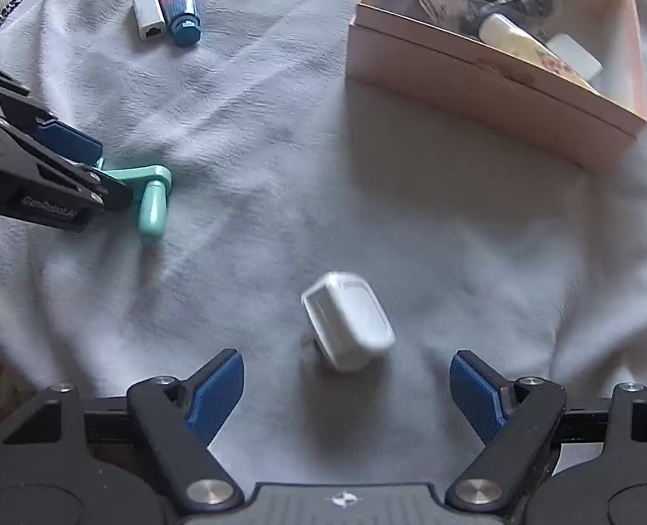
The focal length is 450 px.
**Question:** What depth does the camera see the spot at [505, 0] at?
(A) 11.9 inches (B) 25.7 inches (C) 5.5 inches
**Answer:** (A) 11.9 inches

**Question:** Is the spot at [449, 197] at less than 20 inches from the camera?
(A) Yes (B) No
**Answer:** (A) Yes

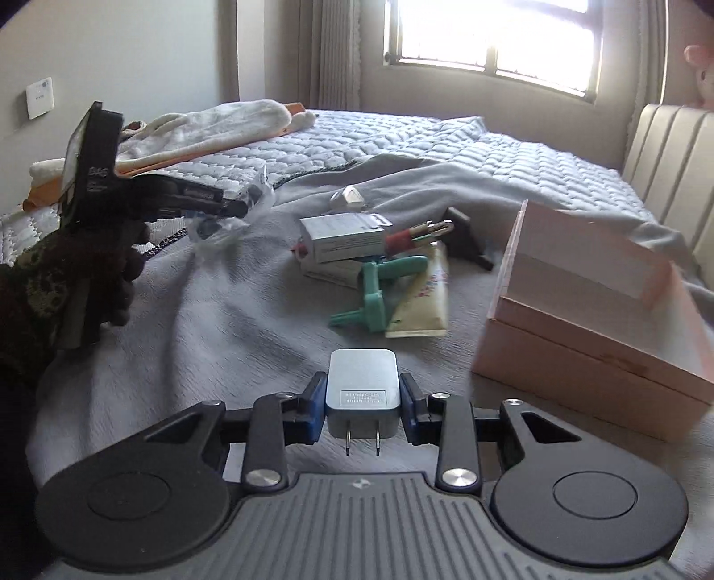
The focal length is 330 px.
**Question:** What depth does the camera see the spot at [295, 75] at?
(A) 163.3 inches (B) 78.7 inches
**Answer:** (B) 78.7 inches

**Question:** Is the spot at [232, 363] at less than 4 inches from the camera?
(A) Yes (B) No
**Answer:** (B) No

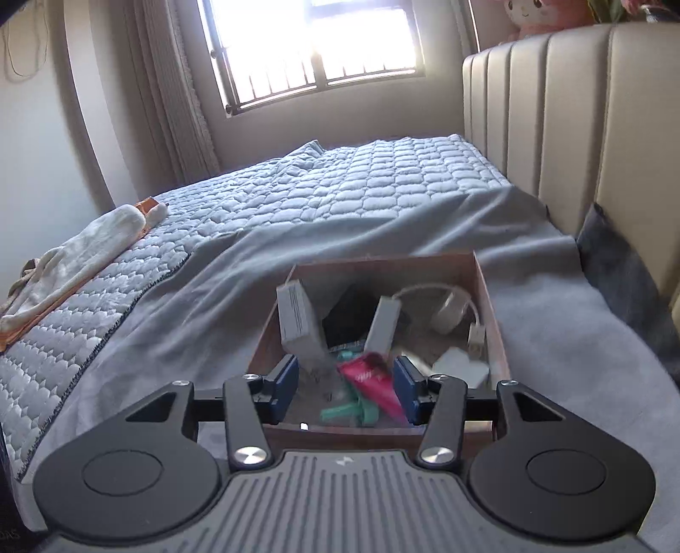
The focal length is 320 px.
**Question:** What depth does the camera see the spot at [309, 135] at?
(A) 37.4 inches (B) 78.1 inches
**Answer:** (B) 78.1 inches

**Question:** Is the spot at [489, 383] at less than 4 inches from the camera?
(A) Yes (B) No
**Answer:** (B) No

